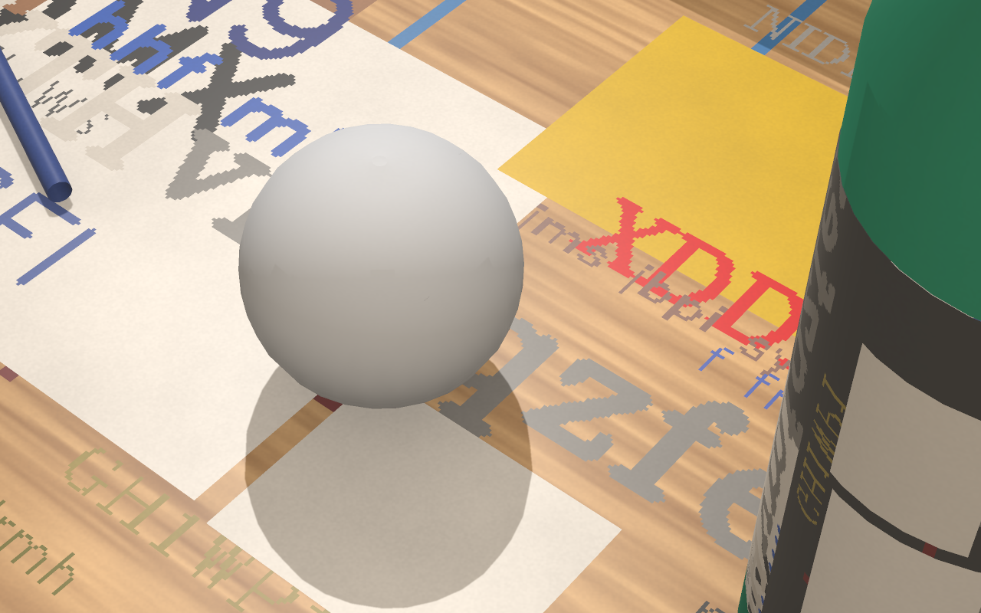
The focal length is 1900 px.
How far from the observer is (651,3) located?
44.7cm

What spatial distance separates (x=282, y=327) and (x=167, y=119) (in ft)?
0.328

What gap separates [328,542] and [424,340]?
1.62 inches

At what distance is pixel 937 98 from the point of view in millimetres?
218

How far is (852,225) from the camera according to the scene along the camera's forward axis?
0.787ft

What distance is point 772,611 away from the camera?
298mm

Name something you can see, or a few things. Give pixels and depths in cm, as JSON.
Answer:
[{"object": "ball", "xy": [381, 266], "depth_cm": 32.2}]

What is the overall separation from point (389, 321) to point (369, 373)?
0.012 m

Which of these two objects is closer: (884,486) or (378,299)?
(884,486)

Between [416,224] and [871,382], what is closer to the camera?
[871,382]

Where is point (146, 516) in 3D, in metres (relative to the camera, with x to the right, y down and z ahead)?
(-0.062, 0.038, 0.340)

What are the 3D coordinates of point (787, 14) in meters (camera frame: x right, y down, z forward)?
(0.070, -0.069, 0.446)

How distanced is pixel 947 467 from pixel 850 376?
0.057 feet

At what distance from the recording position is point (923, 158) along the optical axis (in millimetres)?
220

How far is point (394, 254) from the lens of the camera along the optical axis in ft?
1.056

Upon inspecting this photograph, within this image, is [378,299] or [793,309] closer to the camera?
[378,299]

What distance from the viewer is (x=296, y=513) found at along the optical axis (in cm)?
34.1

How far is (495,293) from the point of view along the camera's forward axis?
333mm
